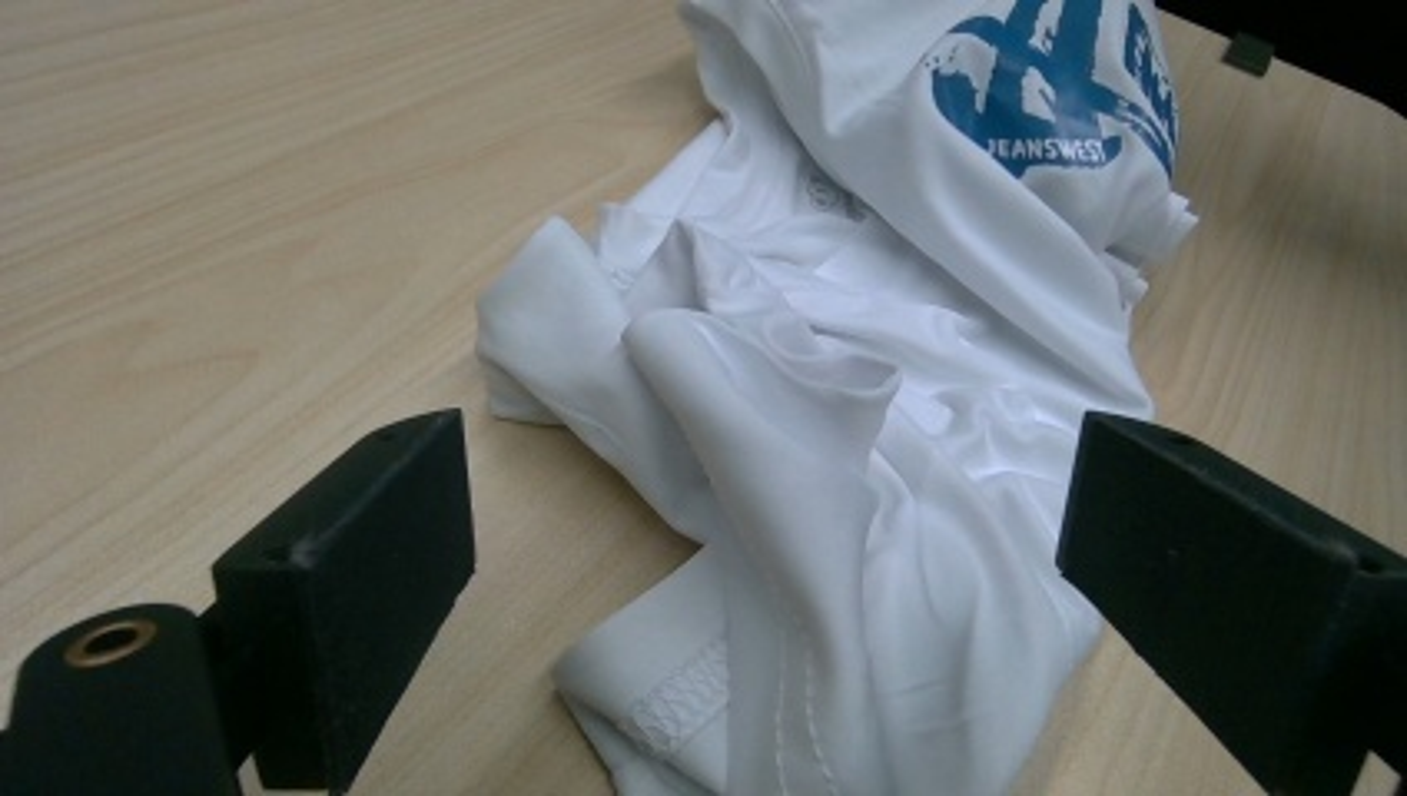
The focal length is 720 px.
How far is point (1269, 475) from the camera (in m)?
0.18
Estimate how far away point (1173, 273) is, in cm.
22.9
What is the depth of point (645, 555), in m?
0.14
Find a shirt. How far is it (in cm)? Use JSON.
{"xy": [864, 383], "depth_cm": 10.8}
